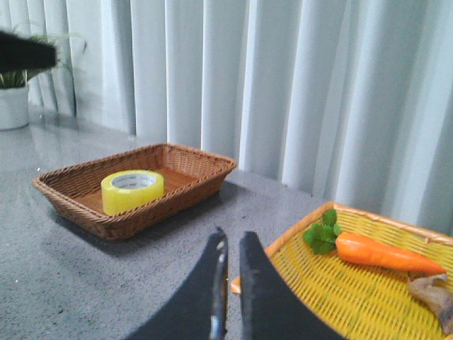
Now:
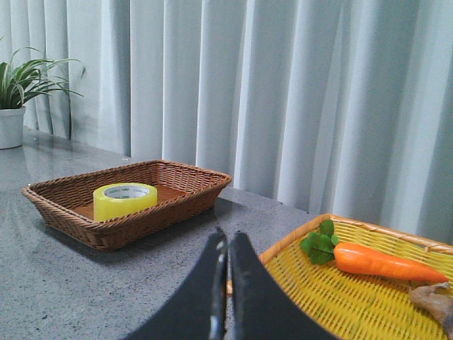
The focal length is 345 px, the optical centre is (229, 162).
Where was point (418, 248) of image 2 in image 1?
[418, 239]
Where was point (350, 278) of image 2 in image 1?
[351, 268]
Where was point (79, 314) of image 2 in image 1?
[93, 308]
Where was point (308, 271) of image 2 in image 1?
[310, 261]
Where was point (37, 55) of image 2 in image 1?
[37, 30]
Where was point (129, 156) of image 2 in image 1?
[134, 135]
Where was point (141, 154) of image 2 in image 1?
[147, 133]
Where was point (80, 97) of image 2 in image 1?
[83, 74]
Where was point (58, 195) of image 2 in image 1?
[67, 184]
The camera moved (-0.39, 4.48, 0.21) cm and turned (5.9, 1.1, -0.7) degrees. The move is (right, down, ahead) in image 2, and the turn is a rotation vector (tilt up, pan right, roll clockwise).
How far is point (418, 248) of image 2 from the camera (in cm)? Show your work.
In image 1: (418, 239)
Lens distortion: small
Without the rotation = (418, 239) rotated by (-5.9, -1.1, 0.7) degrees = (414, 279)
Disparity in y = 279 - 248 = 31 px
Pixels from centre = 279 - 162 = 117 px
Depth = (focal length * move down - pixels from centre * move ahead) / disparity = (345 * 4.48 - 117 * 0.21) / 31 = (1545.6 - 24.57) / 31 = 1521.03 / 31 = 49.1 cm
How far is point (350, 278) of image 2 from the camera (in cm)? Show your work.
In image 1: (351, 268)
Lens distortion: small
Without the rotation = (351, 268) rotated by (-5.9, -1.1, 0.7) degrees = (347, 309)
Disparity in y = 309 - 278 = 31 px
Pixels from centre = 309 - 162 = 147 px
Depth = (focal length * move down - pixels from centre * move ahead) / disparity = (345 * 4.48 - 147 * 0.21) / 31 = (1545.6 - 30.87) / 31 = 1514.73 / 31 = 48.9 cm
